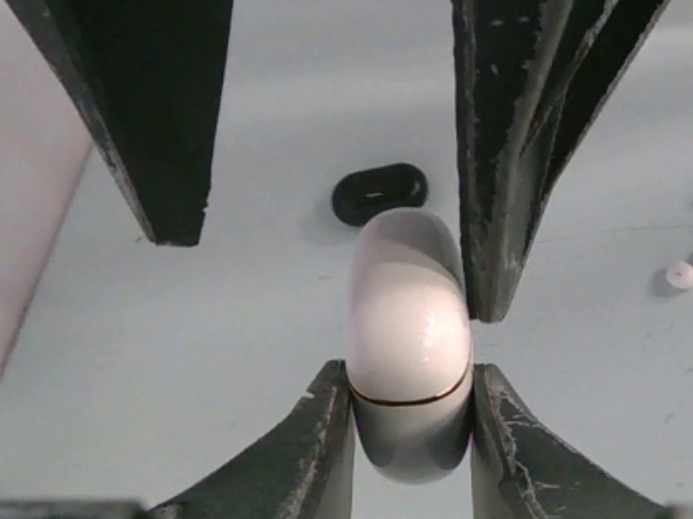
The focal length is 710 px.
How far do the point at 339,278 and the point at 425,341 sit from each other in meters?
0.362

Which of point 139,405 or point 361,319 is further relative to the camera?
point 139,405

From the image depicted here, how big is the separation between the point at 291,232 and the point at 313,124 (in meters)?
0.093

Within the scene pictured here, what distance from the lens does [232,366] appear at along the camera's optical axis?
1.578 feet

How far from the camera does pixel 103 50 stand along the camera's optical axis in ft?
0.464

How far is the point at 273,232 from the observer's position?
0.520 m

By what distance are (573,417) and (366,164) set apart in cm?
23.5

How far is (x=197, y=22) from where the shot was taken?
162 millimetres

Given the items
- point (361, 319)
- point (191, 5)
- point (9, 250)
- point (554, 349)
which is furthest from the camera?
point (9, 250)

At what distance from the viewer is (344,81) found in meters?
0.563

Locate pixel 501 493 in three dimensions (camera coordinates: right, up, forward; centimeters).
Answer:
(1.8, -2.7, 8.1)

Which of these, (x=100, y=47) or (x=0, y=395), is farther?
(x=0, y=395)

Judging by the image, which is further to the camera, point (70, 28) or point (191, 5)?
point (191, 5)

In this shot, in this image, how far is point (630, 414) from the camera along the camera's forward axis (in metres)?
0.378

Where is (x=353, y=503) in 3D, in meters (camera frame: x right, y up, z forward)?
(0.001, -0.030, 0.087)

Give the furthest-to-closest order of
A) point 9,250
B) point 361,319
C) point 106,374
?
point 9,250, point 106,374, point 361,319

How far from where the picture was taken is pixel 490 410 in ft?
0.374

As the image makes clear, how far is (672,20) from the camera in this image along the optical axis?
19.21 inches

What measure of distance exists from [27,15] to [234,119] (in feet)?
1.485

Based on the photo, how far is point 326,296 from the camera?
480 millimetres

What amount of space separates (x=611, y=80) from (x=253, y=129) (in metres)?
0.462

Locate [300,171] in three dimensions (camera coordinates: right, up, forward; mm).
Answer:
(-32, 65, 538)

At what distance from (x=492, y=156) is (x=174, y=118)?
3.18 inches
